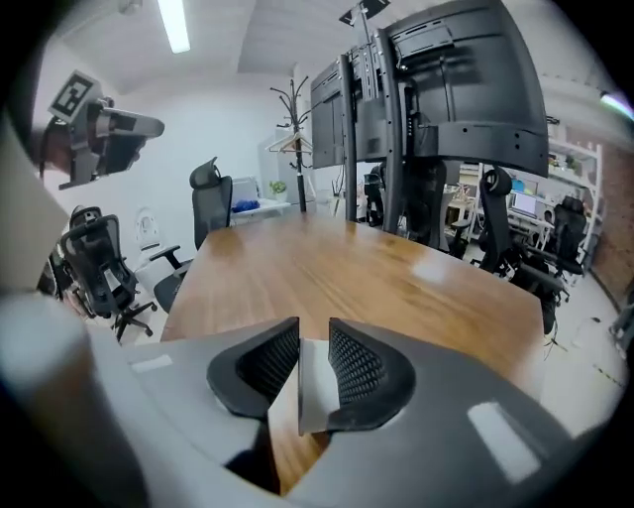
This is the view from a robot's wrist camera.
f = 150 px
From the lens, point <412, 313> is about 6.9in away.
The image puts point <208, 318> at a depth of 7.2in.
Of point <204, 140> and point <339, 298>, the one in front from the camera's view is point <339, 298>.
